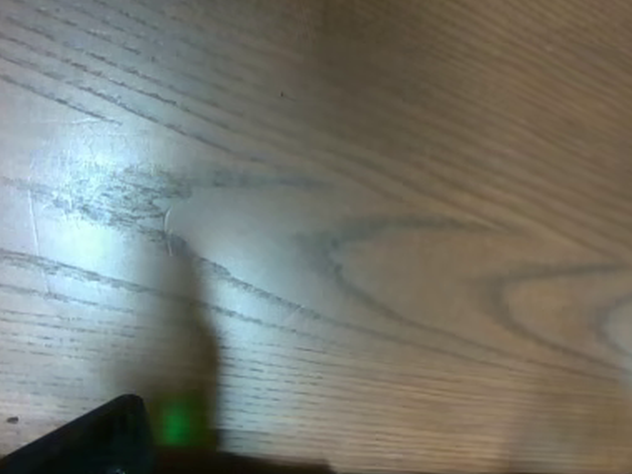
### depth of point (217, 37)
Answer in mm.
224

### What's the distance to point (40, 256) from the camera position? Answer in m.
0.25

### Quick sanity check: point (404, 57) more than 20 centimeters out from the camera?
yes

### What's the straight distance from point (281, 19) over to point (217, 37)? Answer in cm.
3

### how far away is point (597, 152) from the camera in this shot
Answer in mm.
284

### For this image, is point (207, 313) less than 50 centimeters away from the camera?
yes

